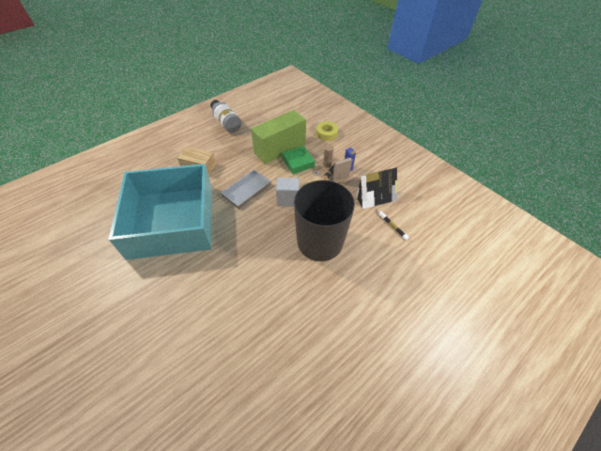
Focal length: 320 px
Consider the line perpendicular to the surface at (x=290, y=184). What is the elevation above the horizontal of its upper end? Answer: approximately 89 deg
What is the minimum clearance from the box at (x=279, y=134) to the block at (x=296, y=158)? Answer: approximately 8 mm
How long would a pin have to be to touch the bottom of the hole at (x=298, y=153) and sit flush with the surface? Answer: approximately 4 mm
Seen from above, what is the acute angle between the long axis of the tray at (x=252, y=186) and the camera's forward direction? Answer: approximately 41 deg
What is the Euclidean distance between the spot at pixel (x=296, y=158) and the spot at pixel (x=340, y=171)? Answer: approximately 121 mm
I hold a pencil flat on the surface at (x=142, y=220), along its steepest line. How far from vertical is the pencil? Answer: approximately 90 deg
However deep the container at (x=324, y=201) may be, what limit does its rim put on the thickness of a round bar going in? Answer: approximately 108 mm
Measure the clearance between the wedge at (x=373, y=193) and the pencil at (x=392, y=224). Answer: approximately 12 mm
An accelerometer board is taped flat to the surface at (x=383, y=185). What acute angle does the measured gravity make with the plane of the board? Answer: approximately 28 deg
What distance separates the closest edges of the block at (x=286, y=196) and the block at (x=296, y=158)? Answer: approximately 67 mm
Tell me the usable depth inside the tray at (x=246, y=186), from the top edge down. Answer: approximately 11 mm
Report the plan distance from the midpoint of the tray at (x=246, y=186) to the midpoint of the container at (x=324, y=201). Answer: approximately 226 mm
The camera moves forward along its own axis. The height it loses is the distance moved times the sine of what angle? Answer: approximately 54 deg
